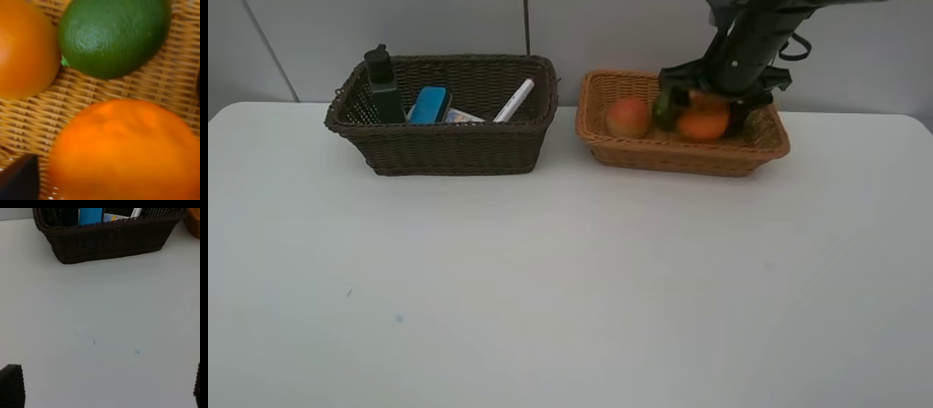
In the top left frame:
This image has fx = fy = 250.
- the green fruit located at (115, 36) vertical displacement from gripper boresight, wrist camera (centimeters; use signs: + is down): -5.0
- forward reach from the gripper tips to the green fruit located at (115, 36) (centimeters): 5.8
